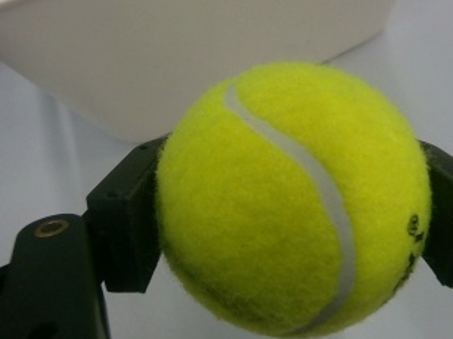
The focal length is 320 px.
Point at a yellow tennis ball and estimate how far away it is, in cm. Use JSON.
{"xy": [292, 207], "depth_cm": 6.1}
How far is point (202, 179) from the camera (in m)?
0.066
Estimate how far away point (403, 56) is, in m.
0.260
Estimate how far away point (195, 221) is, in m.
0.066
